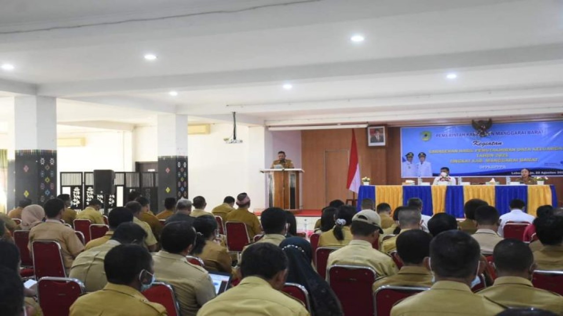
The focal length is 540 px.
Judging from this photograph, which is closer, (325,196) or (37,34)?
(37,34)

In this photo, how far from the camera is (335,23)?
19.7 ft

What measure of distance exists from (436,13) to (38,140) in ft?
24.9

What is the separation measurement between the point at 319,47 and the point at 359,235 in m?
3.98

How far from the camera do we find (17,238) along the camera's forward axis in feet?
19.4

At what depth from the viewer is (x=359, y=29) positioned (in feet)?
20.6

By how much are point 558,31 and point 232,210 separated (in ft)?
15.6

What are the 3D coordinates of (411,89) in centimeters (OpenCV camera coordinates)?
(265, -140, 1104)

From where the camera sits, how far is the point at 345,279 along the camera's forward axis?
335 cm

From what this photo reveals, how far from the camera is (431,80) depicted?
9953 millimetres

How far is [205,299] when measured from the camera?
2.91m

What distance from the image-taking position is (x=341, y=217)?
5.23 meters

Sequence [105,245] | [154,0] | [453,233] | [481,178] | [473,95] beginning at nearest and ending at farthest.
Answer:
[453,233] < [105,245] < [154,0] < [473,95] < [481,178]

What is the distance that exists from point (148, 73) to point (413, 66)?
4294 mm

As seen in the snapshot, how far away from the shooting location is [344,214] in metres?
5.24

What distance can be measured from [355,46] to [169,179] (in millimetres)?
7491

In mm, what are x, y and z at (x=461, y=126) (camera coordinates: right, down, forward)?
(5045, -895, 15180)

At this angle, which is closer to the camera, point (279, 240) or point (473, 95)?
point (279, 240)

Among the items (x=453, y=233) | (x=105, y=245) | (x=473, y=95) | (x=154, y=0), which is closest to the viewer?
(x=453, y=233)

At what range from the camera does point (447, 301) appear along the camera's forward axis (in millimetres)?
2016

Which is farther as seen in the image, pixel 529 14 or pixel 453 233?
pixel 529 14

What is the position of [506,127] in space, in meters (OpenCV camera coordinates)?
(6.16, -0.84, 14.78)

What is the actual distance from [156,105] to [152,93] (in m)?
1.36
